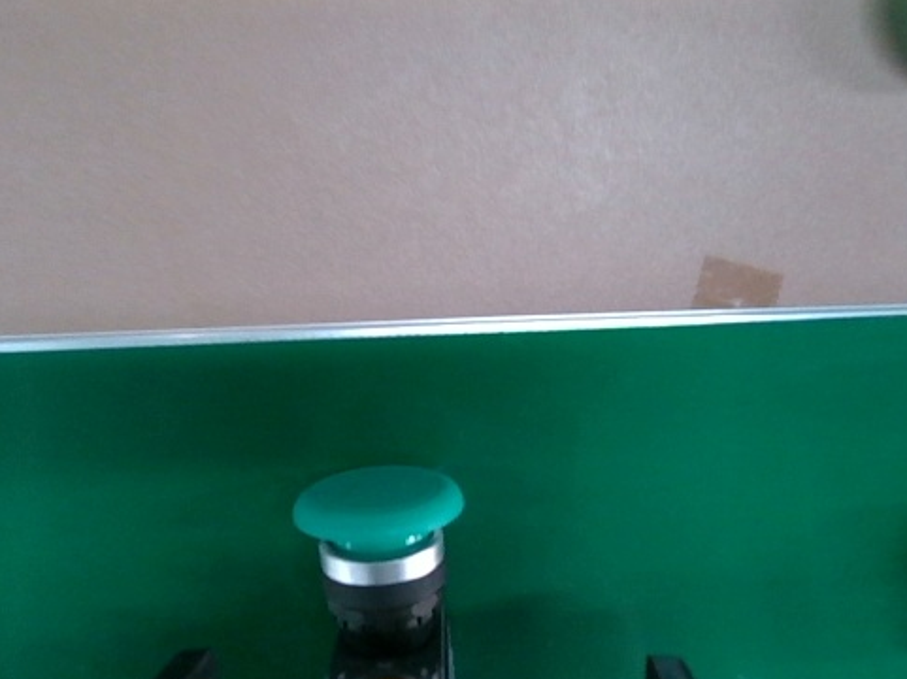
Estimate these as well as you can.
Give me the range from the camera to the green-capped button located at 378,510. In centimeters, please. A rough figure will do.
17 cm, roughly.
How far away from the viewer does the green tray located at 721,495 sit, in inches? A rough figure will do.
Its depth is about 8 in.
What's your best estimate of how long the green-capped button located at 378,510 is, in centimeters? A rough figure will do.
My estimate is 4 cm.
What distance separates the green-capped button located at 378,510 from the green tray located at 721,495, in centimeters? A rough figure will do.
It comes to 9 cm.
